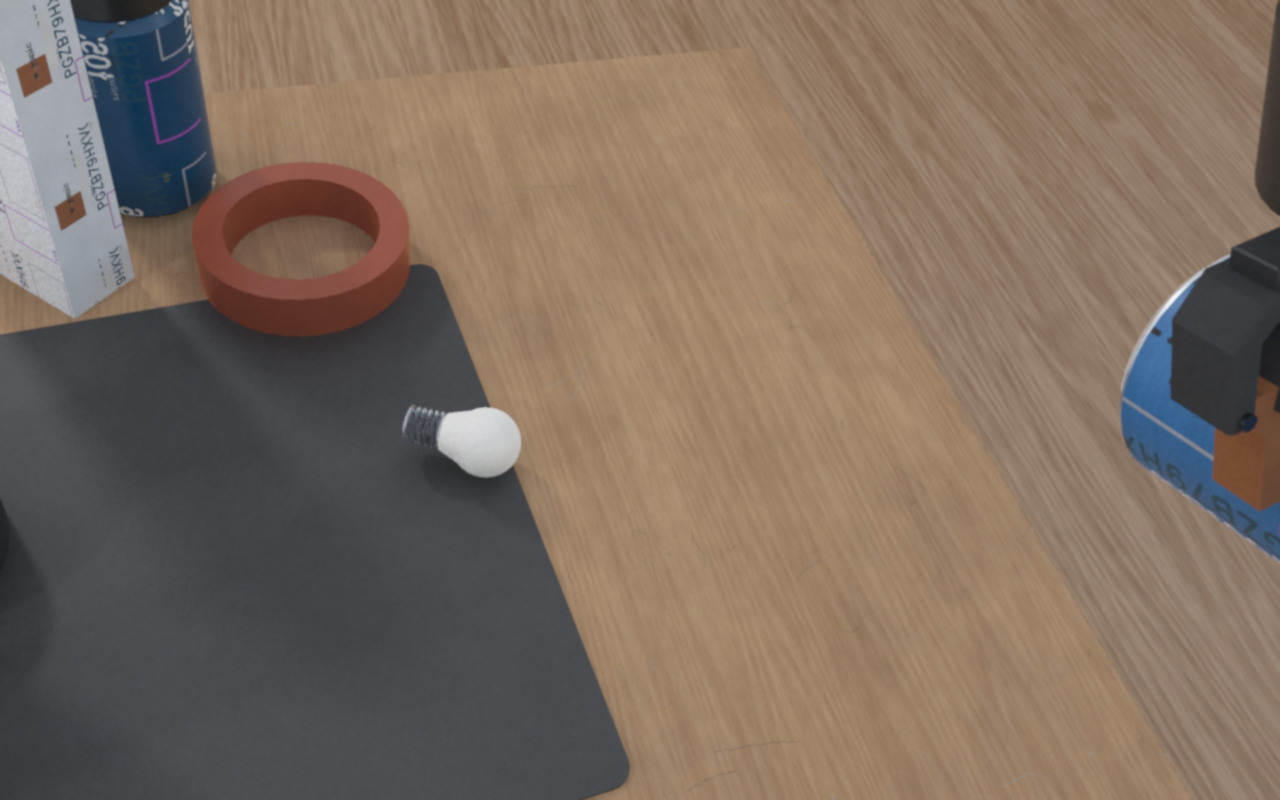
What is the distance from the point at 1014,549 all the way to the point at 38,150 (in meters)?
0.459

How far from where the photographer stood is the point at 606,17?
7.729 feet

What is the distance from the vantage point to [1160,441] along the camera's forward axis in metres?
0.383

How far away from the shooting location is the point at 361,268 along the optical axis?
66.5 cm

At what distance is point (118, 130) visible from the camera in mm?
666

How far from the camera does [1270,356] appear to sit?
0.322 m

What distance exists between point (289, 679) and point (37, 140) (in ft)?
0.837

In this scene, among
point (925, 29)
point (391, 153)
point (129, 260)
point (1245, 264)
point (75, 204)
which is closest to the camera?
point (1245, 264)

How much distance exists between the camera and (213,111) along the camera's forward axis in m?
0.779

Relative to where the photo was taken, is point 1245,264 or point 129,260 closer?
point 1245,264

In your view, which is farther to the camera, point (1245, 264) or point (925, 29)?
point (925, 29)

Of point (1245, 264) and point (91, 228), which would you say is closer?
point (1245, 264)

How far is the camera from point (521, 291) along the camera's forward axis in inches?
27.61

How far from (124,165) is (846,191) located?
1.531 meters

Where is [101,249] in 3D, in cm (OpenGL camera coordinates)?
(-25.4, 7.1, -65.3)

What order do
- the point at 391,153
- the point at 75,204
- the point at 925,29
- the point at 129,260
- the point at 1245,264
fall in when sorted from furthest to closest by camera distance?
the point at 925,29
the point at 391,153
the point at 129,260
the point at 75,204
the point at 1245,264

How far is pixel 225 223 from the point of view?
0.683 m

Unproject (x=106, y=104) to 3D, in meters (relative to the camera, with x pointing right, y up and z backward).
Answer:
(-0.253, 0.140, -0.655)

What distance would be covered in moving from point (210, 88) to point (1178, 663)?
5.199 ft

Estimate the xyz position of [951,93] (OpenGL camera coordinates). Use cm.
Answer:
(51.7, 50.9, -229.6)

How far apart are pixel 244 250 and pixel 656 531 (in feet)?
0.873

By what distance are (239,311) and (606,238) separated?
0.637ft

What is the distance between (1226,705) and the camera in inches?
60.07
